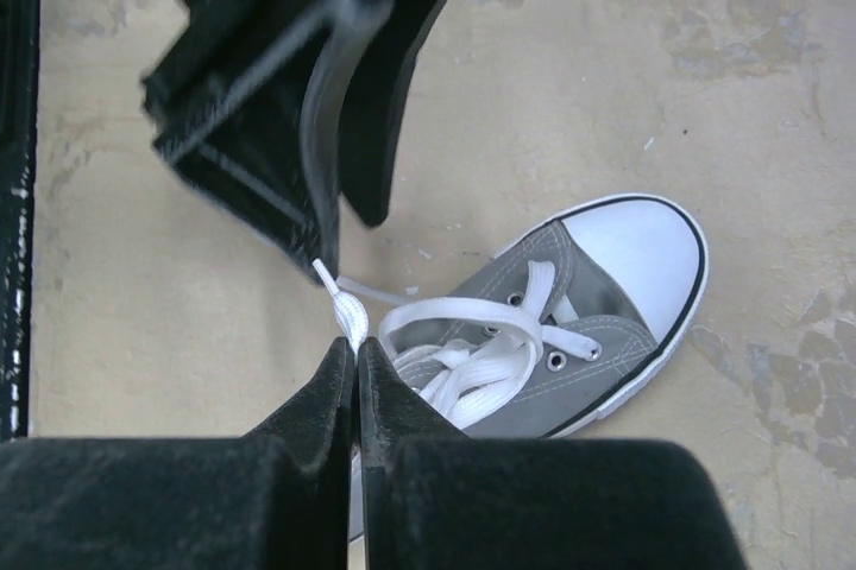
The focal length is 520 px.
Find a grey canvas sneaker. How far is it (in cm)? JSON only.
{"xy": [524, 353], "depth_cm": 20.2}
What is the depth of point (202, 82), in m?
0.161
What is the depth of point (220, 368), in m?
0.287
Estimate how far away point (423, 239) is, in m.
0.290
